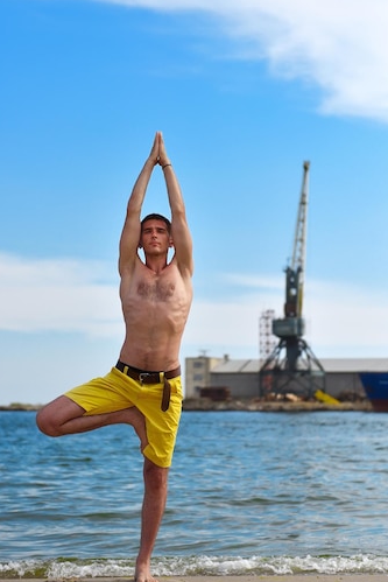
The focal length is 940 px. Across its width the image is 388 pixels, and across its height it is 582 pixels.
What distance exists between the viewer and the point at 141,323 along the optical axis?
562 cm

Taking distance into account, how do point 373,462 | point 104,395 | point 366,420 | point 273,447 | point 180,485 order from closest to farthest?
1. point 104,395
2. point 180,485
3. point 373,462
4. point 273,447
5. point 366,420

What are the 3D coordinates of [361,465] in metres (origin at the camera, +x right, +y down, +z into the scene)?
(3.40, 3.55, 19.18)

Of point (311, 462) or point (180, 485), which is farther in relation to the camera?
point (311, 462)

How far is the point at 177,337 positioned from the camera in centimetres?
571

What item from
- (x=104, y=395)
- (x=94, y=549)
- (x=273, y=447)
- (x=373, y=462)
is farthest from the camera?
(x=273, y=447)

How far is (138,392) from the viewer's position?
555cm

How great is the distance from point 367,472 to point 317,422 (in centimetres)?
4137

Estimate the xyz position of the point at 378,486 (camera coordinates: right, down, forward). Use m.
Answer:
(2.78, 2.95, 14.26)

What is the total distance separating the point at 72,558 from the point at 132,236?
3280 mm

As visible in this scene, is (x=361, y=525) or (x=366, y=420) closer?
(x=361, y=525)

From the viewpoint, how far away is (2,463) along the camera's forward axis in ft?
71.0

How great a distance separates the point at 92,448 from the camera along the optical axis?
1181 inches

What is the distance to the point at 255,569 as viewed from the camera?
700cm

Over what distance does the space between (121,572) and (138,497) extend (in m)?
6.25

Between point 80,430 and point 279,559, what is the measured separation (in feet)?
9.03

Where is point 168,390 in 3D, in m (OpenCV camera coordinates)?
(-0.15, 0.58, 5.54)

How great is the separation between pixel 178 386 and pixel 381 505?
6.88 metres

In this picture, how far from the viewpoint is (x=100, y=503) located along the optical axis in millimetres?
12085

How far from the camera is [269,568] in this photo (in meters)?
7.02

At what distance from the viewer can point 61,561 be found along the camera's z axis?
7381mm

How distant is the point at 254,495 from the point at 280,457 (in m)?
9.96

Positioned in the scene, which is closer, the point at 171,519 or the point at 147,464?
the point at 147,464
